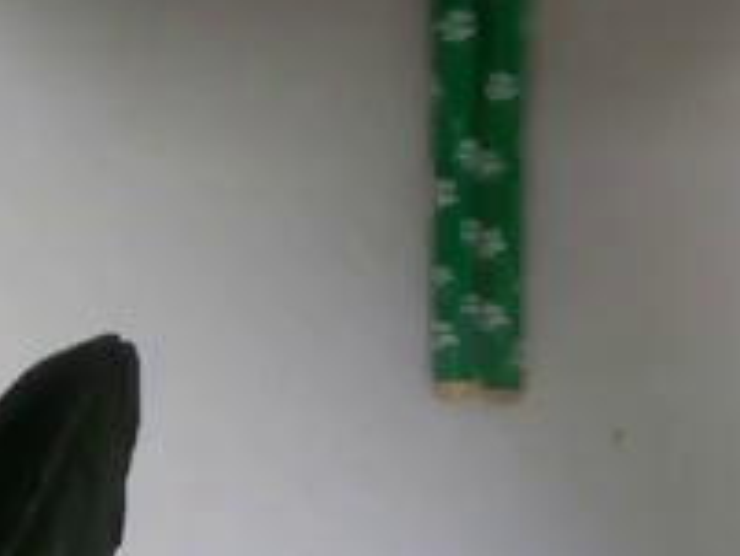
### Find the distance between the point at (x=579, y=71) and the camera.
The point at (x=579, y=71) sits about 0.186 m away.

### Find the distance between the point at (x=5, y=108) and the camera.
The point at (x=5, y=108) sits about 0.195 m away.

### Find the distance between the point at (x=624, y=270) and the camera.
The point at (x=624, y=270) sits about 0.192 m away.

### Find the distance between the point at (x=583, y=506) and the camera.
The point at (x=583, y=506) sits about 0.203 m away.

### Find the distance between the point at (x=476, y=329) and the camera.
The point at (x=476, y=329) sits about 0.193 m away.

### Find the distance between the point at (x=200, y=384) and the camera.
The point at (x=200, y=384) sits about 0.205 m away.

